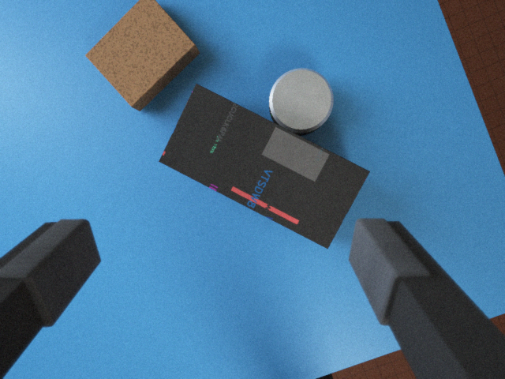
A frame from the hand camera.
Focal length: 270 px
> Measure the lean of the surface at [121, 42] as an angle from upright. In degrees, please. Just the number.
90
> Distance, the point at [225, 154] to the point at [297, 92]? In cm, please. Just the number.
12.8
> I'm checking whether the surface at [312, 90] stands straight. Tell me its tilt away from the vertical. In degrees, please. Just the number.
90
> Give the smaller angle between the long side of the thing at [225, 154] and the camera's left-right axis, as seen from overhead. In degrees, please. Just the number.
27
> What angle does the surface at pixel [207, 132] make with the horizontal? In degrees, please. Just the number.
0
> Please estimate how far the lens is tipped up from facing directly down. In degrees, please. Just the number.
4
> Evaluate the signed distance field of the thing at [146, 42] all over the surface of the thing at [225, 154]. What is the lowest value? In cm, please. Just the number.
5.8
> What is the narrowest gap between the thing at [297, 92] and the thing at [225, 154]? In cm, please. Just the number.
0.6
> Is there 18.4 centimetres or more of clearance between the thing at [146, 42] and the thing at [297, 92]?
No
